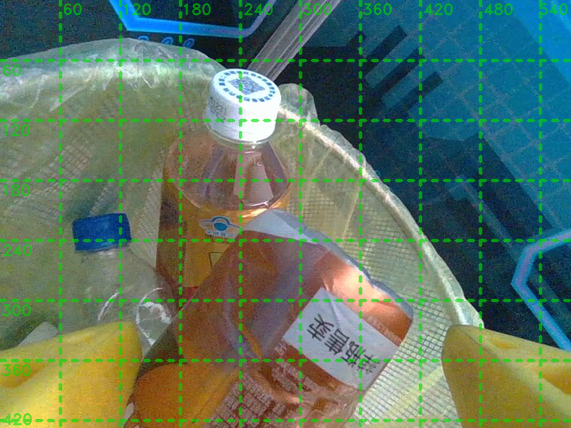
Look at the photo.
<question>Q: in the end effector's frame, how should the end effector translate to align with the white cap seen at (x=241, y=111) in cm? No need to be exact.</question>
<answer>left by 2 / up by 5</answer>
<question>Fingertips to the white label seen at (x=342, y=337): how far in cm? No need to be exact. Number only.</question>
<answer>2</answer>
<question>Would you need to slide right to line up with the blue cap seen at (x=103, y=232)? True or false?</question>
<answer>False.</answer>
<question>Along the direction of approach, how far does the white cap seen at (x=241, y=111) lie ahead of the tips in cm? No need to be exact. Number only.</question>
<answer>7</answer>
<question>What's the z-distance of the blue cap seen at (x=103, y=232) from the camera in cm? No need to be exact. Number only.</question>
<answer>20</answer>
